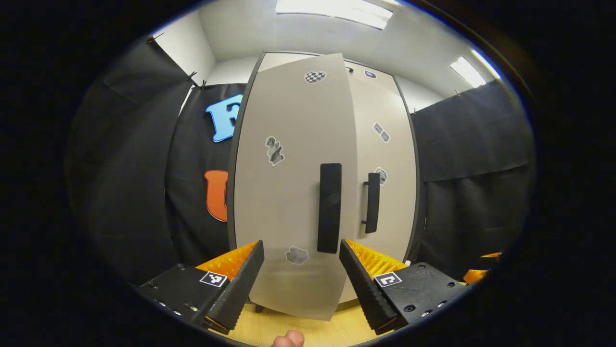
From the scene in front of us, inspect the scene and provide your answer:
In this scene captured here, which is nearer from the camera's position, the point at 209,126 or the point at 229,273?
the point at 229,273

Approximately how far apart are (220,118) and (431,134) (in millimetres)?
1531

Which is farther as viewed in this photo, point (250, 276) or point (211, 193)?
point (211, 193)

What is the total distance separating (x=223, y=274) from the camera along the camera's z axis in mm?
71

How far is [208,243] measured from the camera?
0.666 meters

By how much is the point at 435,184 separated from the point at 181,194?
5.410 feet

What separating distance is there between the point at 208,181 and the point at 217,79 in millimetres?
1039

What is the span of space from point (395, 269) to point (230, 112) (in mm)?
1063

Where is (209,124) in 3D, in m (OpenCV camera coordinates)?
(-0.609, -0.361, 0.779)

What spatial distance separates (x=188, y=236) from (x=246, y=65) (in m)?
1.686

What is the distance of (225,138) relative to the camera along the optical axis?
2.630 ft

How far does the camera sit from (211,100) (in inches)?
30.97

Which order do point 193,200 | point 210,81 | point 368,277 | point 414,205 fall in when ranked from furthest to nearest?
point 210,81
point 193,200
point 414,205
point 368,277

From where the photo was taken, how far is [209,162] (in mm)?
755

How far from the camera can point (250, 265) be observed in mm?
99

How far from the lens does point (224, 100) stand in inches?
31.66

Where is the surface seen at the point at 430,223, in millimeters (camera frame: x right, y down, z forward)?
(941, 413, 831)

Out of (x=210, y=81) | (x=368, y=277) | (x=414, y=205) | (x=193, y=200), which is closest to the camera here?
(x=368, y=277)

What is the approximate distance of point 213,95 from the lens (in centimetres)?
79.0

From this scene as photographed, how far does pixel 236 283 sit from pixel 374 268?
9.4cm

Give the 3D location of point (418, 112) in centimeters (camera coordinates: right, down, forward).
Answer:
(98.1, -62.7, 96.8)

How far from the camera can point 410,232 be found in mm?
337
